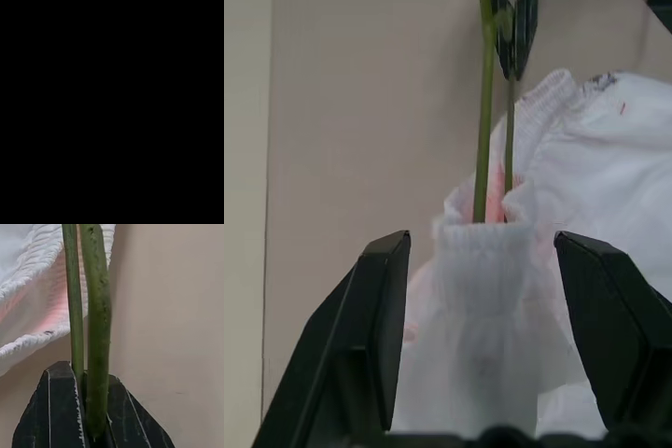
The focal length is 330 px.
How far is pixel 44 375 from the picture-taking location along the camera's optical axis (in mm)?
78

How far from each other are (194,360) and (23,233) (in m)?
0.099

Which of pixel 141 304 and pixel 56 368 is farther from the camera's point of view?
pixel 141 304

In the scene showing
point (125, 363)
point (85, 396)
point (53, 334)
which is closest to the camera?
point (85, 396)

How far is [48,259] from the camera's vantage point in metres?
0.113

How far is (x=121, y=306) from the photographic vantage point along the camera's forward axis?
0.504ft

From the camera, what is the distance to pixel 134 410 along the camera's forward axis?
0.070 metres

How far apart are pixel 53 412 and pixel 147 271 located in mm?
113

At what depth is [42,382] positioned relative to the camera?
0.075m

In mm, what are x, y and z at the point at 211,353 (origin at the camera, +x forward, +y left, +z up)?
(153, -43, -8)

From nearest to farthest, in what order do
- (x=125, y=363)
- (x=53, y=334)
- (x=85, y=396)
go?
(x=85, y=396)
(x=53, y=334)
(x=125, y=363)

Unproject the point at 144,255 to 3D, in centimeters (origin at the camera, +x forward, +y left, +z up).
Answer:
(16.8, -1.5, 3.9)

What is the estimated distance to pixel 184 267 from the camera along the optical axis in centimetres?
16.8

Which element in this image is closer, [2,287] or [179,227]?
[2,287]

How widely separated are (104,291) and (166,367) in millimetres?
90

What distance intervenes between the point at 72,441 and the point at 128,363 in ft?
0.279

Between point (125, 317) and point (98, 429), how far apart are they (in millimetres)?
89

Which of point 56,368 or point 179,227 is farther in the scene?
point 179,227

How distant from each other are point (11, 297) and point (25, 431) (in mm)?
52

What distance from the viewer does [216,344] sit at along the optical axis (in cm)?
15.5

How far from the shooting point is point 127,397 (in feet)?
0.241

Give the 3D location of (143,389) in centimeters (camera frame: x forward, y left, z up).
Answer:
(14.0, -1.3, -2.3)

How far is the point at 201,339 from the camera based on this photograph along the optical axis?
6.08 inches
